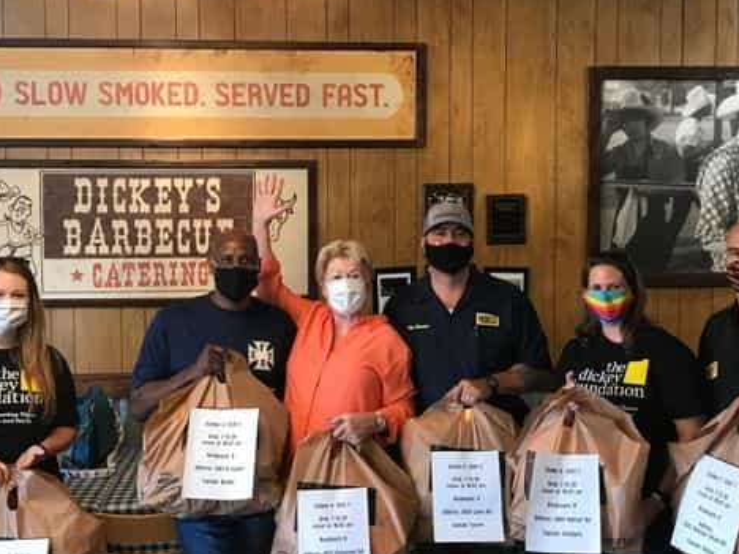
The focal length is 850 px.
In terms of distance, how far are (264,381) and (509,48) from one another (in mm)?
2127

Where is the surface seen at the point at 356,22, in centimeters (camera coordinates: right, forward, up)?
(-6, 387, 117)

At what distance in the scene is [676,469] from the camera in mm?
2363

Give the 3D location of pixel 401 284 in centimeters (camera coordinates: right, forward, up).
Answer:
(15, 397, -3)

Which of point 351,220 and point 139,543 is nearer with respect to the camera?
point 139,543

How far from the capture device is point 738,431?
227 cm

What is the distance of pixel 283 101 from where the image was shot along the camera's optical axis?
386 cm

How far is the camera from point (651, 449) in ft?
8.11

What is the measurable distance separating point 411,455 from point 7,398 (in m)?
1.13

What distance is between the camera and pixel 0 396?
237cm

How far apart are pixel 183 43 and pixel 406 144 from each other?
1.11 metres

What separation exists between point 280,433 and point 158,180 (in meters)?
1.79

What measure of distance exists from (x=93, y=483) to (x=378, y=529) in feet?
4.43

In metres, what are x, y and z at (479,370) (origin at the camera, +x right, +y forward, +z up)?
(0.34, 2.65, -0.29)

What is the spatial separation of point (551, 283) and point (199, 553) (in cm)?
215

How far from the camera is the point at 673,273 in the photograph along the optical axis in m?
4.02

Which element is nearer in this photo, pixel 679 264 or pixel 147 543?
pixel 147 543

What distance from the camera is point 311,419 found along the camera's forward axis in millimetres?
2563

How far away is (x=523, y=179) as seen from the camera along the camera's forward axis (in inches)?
156

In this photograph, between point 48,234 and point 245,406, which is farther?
point 48,234

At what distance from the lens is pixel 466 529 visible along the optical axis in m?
2.44
